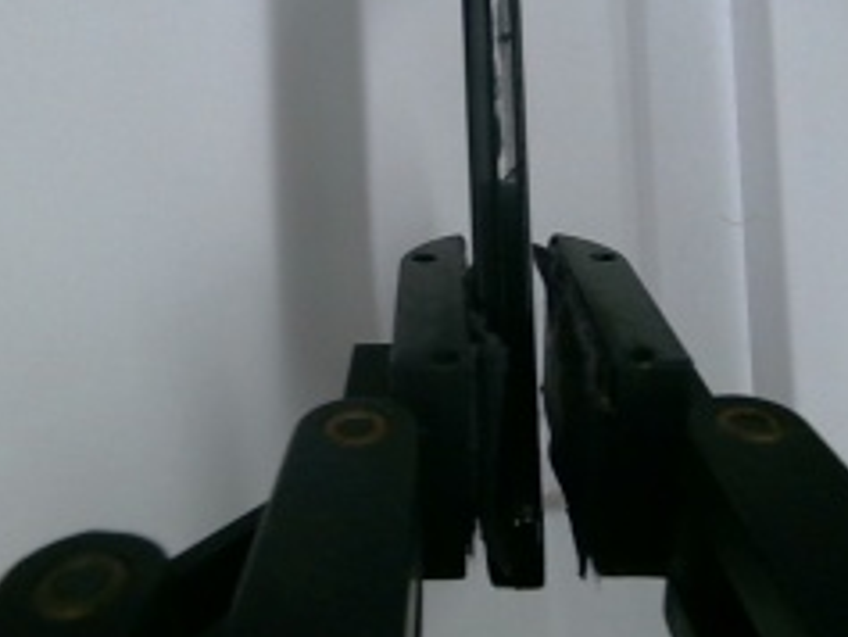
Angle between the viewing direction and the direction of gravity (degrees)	16 deg
